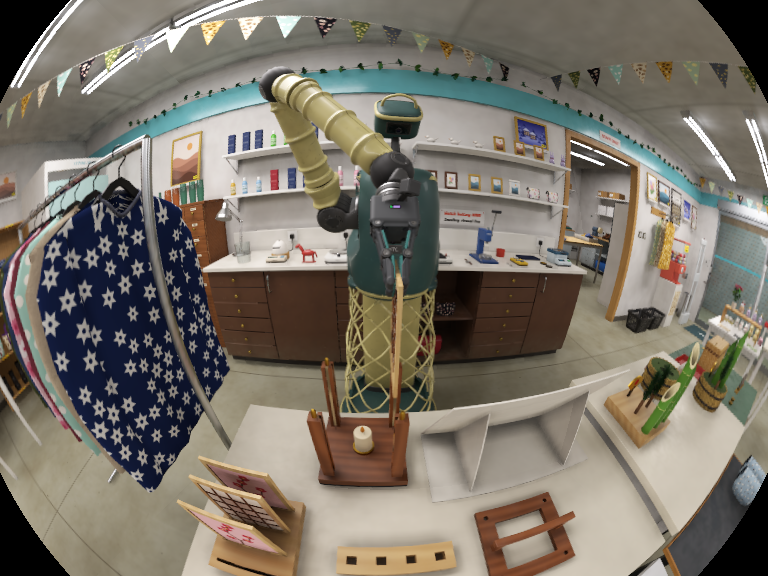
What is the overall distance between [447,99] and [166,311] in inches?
89.42

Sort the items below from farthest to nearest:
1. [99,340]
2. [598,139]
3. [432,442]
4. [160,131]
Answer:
[598,139], [160,131], [432,442], [99,340]

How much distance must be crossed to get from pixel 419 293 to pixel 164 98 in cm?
315.6

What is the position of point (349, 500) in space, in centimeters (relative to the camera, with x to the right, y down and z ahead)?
(-7.0, 42.9, 39.1)

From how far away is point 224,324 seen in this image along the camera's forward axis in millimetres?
1745

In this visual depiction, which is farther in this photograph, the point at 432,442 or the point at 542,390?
the point at 542,390

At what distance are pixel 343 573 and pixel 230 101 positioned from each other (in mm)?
2795

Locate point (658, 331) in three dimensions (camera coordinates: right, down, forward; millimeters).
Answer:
(3977, 630, 2140)

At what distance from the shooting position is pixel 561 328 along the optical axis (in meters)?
1.868

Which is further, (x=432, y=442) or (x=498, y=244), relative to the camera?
(x=498, y=244)

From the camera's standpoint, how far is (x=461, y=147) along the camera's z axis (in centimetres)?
161.5

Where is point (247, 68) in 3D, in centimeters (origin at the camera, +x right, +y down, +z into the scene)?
(-121.9, -195.9, 146.0)

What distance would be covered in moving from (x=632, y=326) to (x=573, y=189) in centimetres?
501.1

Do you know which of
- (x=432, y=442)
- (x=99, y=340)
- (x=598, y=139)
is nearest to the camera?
(x=99, y=340)

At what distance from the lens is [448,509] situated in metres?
0.366

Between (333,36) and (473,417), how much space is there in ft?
8.160

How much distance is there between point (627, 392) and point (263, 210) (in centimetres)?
251.6

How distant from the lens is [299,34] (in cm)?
122.0

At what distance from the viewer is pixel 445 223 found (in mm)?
2053

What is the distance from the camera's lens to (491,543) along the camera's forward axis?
271mm

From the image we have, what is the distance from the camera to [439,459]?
0.487 metres

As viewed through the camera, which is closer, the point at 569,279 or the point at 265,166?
the point at 569,279

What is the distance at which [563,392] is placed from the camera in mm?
348
